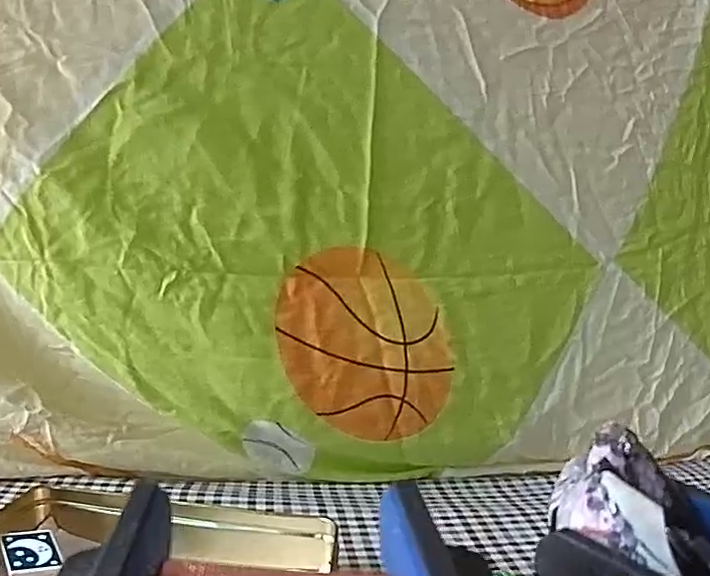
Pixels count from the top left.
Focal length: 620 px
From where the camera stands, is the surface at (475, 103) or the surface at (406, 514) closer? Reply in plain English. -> The nearer one is the surface at (406, 514).
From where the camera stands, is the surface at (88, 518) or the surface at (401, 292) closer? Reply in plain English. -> The nearer one is the surface at (88, 518).
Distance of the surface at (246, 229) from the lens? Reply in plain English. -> Maybe 46.9 cm.
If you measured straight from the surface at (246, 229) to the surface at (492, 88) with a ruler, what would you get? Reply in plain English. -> Straight line: 25.3 cm.
